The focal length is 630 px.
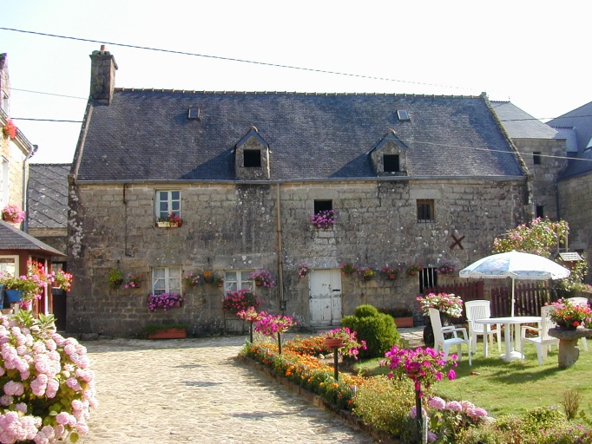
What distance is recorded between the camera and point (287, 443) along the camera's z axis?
6445mm

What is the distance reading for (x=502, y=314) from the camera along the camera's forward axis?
14.8 meters

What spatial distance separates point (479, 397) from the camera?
7.72 metres

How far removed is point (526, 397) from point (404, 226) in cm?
1099

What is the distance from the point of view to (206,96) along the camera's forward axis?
20.8 m

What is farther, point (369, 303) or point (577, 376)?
point (369, 303)

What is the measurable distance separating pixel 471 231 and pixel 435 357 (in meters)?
13.1

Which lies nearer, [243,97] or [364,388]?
[364,388]

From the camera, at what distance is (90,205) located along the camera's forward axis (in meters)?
17.5

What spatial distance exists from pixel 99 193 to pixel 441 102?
11831 mm

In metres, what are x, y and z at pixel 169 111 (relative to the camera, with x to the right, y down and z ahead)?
(-4.01, -3.51, 19.97)

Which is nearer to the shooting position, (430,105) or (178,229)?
(178,229)

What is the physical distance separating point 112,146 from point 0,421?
13.6m

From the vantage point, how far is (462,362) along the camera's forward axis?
10.6 metres

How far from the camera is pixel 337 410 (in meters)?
7.54

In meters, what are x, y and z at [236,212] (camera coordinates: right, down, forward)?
(-1.70, -0.26, 17.94)

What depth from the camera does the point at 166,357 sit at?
1331cm

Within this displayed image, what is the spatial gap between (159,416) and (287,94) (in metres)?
15.2

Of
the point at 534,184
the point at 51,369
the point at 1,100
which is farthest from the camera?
the point at 534,184

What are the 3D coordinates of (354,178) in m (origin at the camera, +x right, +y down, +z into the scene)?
(1.70, -1.27, 18.28)

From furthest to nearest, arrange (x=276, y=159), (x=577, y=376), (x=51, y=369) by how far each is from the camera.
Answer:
1. (x=276, y=159)
2. (x=577, y=376)
3. (x=51, y=369)

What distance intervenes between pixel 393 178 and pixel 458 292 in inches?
164

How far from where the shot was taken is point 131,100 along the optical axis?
65.7 feet
